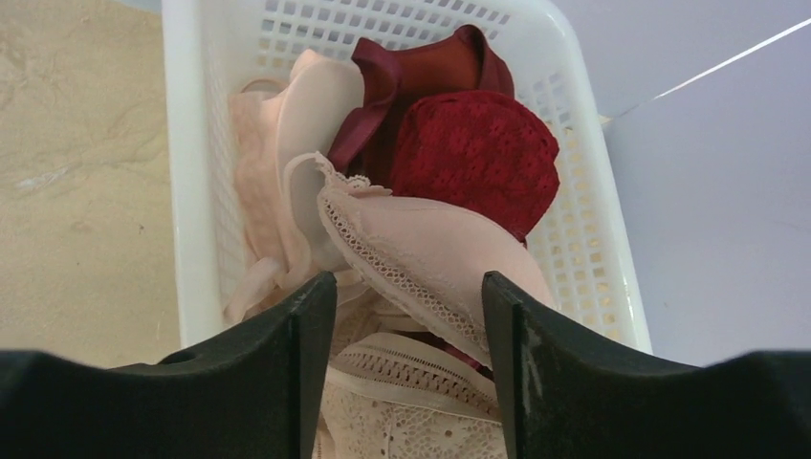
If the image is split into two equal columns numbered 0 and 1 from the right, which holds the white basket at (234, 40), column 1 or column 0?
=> column 1
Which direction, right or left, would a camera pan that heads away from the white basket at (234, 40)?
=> right
